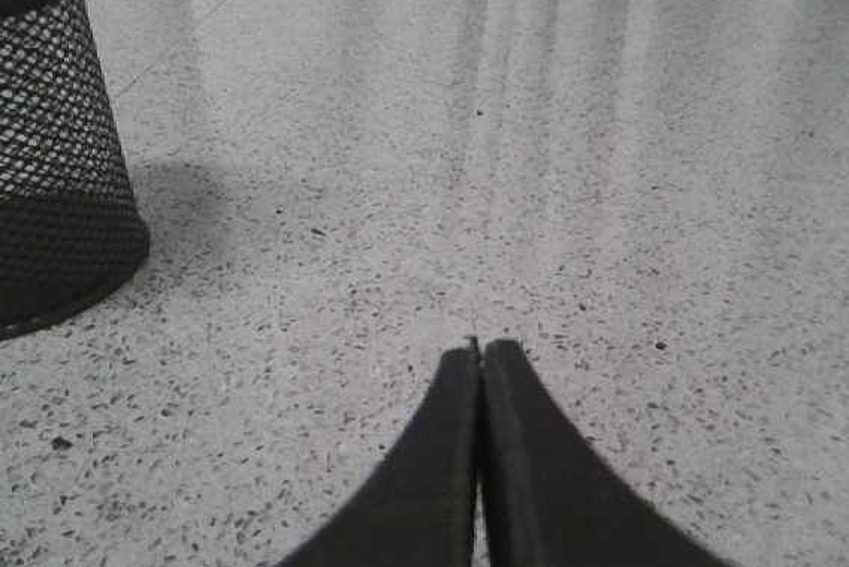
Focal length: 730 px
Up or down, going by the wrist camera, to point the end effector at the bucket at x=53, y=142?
Up
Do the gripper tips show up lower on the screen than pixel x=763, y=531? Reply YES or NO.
NO
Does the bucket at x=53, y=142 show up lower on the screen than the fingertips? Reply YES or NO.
NO
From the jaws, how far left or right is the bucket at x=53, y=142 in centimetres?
Left by 12 centimeters
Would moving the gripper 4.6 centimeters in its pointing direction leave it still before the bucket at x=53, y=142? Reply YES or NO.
YES
